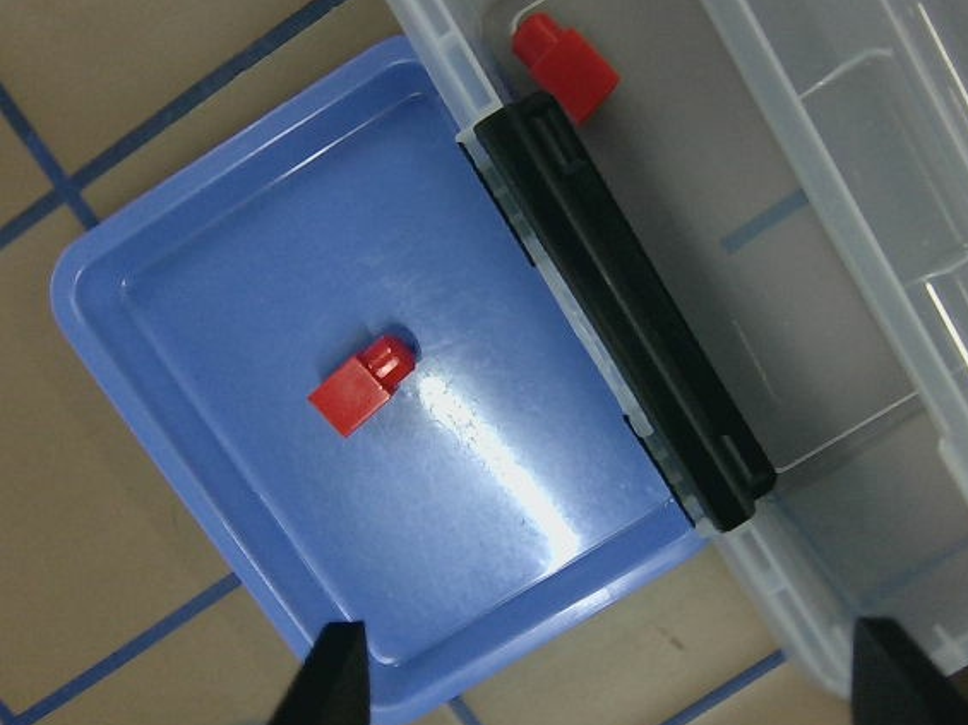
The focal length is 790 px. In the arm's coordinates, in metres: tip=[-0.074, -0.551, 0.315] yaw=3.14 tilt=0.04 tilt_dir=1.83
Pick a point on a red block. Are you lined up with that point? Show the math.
Red block: at (352, 395)
Spot straight below the gripper: (568, 364)
Gap right in the picture ≈ -0.120 m
Gap up in the picture ≈ -0.010 m
Picture right, in the arm's axes = (cos(yaw), sin(yaw)) = (cos(3.14), sin(3.14)) = (-1.000, 0.002)
Picture up, in the arm's axes = (-sin(yaw), cos(yaw)) = (-0.002, -1.000)
Move = gap right × picture right + gap up × picture up = -0.120 × (-1.000, 0.002) + (-0.010) × (-0.002, -1.000) = (0.120, 0.010) m
Goal = tip + move = (-0.074, -0.551) + (0.120, 0.010) = (0.046, -0.541) m
Distance to move = √(0.120² + 0.010²) = 0.120 m
Lined up (within 0.02 m)? 0.120 ≥ 0.02, so no
